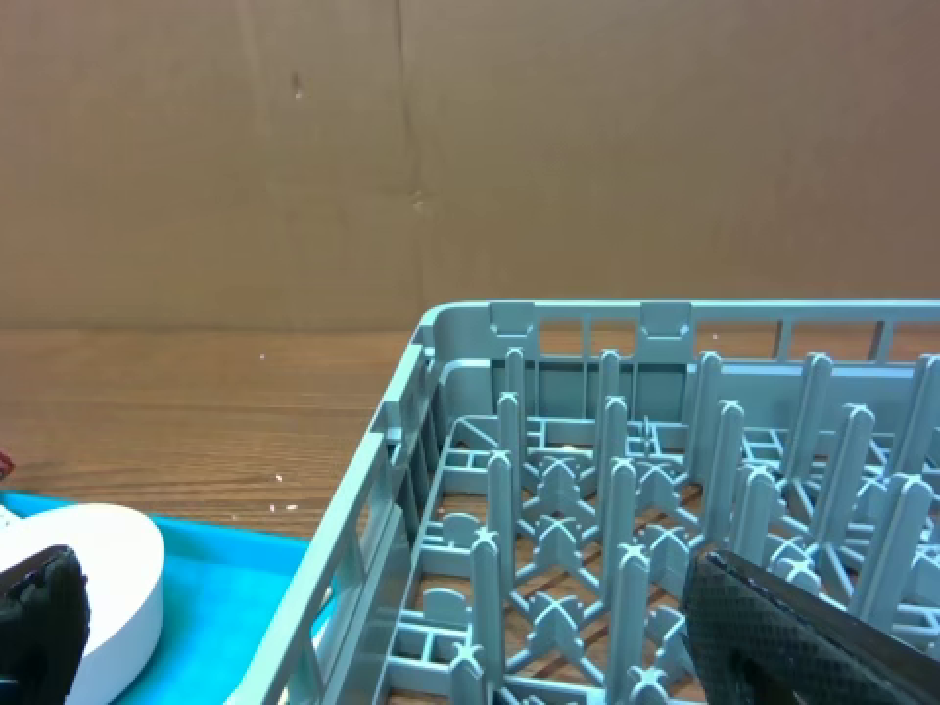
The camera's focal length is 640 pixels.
do the fingertips undershoot the white plate @ (110,535) when the gripper goes 8 cm forward? (Y/N)
Y

i want the teal tray @ (228,564) where the white plate @ (110,535) is. how far left/right, up/down and forward/back in camera terms? I need it in centimetres.
5.1 cm left, then 2.7 cm up, then 3.6 cm back

